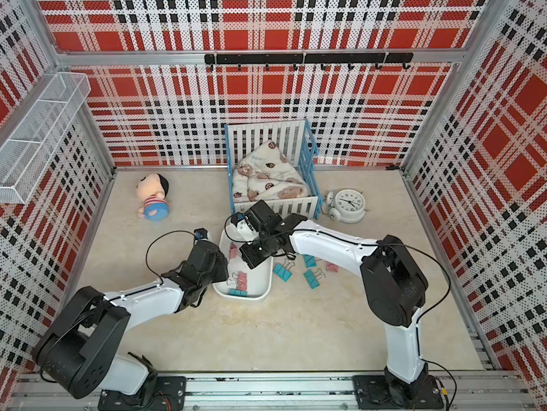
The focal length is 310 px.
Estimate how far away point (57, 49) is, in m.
0.89
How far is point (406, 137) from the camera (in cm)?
116.9
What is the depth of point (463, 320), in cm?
88.0
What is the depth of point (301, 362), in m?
0.80
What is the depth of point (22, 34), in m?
0.80
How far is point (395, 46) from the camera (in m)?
0.92
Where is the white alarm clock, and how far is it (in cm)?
(345, 205), 106.9 cm
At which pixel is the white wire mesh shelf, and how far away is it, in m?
(15, 171), 0.704 m
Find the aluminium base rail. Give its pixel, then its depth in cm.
(220, 407), 74.2 cm
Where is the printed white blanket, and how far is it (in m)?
(265, 174), 1.185 m
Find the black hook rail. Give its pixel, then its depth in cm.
(379, 60), 90.3 cm
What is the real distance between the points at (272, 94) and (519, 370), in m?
1.00
